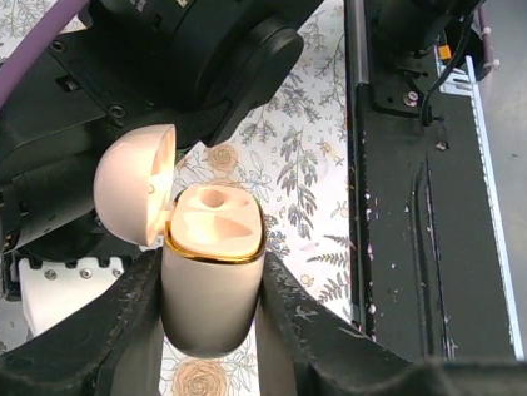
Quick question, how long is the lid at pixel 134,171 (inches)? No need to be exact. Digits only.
1

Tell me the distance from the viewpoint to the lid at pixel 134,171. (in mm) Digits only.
113

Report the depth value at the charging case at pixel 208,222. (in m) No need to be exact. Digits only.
0.11

